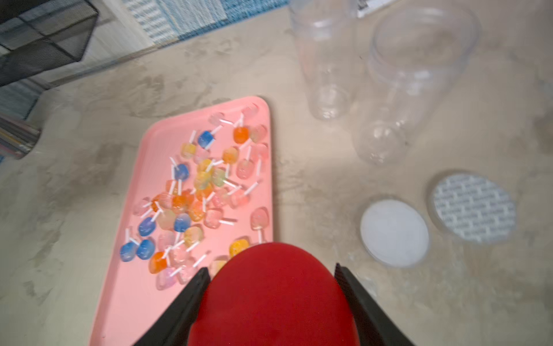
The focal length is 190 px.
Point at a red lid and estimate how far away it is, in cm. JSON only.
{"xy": [273, 299], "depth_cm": 7.3}
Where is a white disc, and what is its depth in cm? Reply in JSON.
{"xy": [394, 229], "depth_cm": 17.5}
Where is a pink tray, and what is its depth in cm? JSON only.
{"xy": [133, 304], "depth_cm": 23.0}
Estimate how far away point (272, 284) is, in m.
0.077
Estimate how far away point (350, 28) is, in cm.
16.2
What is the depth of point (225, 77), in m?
0.341
